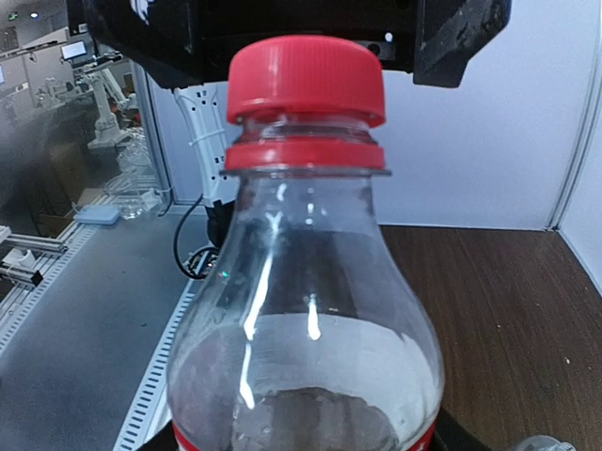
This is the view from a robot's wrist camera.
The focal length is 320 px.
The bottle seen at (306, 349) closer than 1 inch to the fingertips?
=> no
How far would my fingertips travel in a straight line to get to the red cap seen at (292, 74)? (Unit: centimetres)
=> 9.0 centimetres
